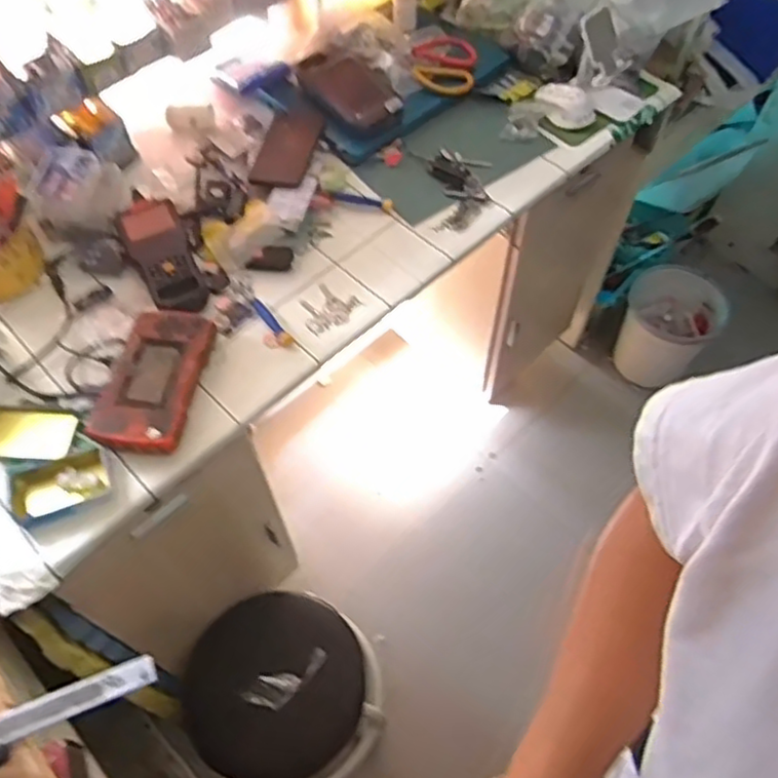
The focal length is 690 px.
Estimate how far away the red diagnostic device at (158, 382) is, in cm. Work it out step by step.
Edge pixels: (176, 311), (126, 451)
Physical span ~ 16.9 cm
Span in pixels = sqrt((176 - 126)**2 + (451 - 311)**2) = 149 px
Depth = focal length * physical span / span in pixels = 690 * 16.9 / 149 = 78.3 cm
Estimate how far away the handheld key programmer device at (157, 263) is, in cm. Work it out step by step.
Edge pixels: (139, 201), (184, 311)
Physical span ~ 15.2 cm
Span in pixels = sqrt((184 - 139)**2 + (311 - 201)**2) = 119 px
Depth = focal length * physical span / span in pixels = 690 * 15.2 / 119 = 88.1 cm
